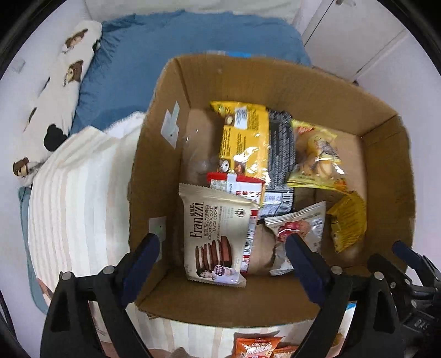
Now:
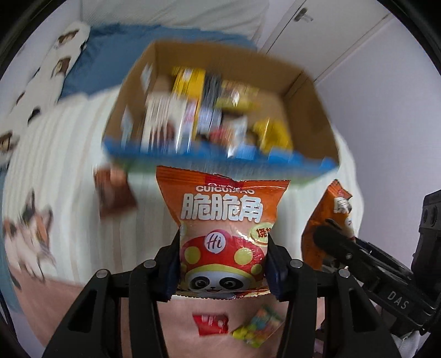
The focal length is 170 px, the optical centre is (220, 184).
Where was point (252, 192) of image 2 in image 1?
moved
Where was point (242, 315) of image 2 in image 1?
out of view
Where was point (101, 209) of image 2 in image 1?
hidden
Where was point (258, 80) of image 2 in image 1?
[340, 122]
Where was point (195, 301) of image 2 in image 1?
out of view
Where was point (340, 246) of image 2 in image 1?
on the gripper
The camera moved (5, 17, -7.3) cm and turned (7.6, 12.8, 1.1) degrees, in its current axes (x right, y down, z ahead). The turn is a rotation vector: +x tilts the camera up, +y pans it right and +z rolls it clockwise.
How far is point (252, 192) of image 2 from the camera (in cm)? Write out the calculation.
Same point in image 1: it moved, so can't triangulate
Estimated depth ≈ 8.8 cm
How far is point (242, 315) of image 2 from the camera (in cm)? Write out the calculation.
Same point in image 1: out of view, so can't triangulate
Estimated depth ≈ 23.1 cm
